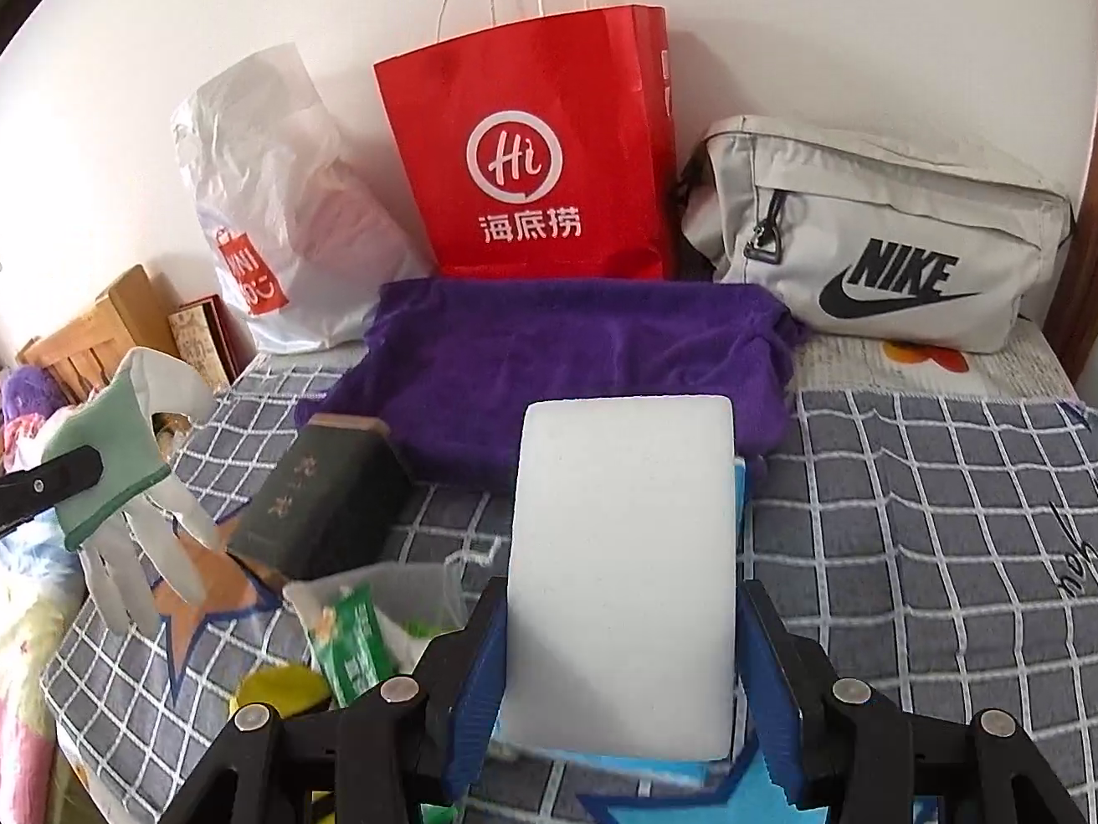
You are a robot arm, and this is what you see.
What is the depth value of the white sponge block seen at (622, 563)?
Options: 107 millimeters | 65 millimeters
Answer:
107 millimeters
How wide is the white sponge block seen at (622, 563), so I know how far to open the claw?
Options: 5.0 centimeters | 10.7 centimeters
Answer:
5.0 centimeters
